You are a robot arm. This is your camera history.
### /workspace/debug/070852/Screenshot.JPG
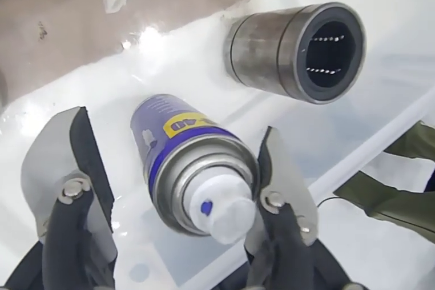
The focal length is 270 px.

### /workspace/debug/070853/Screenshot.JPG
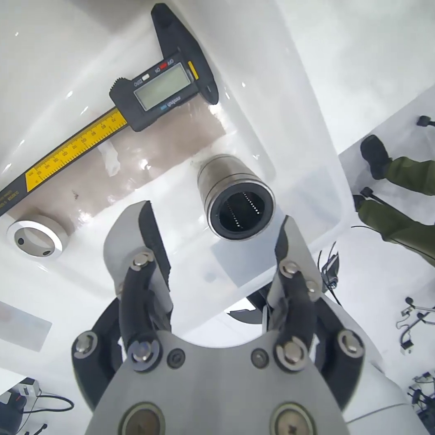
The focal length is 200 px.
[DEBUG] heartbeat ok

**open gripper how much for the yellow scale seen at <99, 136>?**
1.5 centimetres

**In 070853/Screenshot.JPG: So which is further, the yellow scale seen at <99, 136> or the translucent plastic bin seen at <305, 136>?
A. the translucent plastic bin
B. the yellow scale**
A. the translucent plastic bin

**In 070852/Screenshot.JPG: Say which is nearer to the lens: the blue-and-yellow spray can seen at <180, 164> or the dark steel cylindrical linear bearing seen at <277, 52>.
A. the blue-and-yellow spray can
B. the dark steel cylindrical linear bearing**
A. the blue-and-yellow spray can

